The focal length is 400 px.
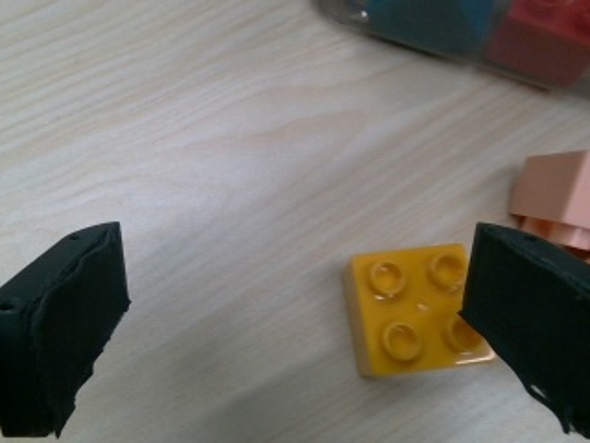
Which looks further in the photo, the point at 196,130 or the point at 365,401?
the point at 196,130

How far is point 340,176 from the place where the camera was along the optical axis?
0.466 ft

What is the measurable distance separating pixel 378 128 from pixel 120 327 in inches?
4.40

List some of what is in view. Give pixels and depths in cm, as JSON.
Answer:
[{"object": "pink brick", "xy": [583, 191], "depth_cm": 10.9}, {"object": "flat yellow brick", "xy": [410, 307], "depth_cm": 11.3}]

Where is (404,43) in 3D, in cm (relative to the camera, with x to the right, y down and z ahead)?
(4.2, -7.0, 16.0)

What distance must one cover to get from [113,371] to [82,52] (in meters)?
0.126

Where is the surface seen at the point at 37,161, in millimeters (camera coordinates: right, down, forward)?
(-95, -22, 139)

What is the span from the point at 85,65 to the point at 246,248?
102 millimetres

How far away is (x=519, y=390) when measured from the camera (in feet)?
0.395

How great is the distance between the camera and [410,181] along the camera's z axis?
14.2cm

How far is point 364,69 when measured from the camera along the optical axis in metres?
0.158

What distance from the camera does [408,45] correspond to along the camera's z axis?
0.524ft

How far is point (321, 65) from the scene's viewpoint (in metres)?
0.158

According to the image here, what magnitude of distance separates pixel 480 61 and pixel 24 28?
7.29 inches

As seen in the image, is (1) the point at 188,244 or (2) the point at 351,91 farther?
(2) the point at 351,91

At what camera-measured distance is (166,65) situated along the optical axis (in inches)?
6.14

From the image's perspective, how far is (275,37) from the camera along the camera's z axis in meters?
0.162

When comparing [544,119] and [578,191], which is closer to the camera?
[578,191]
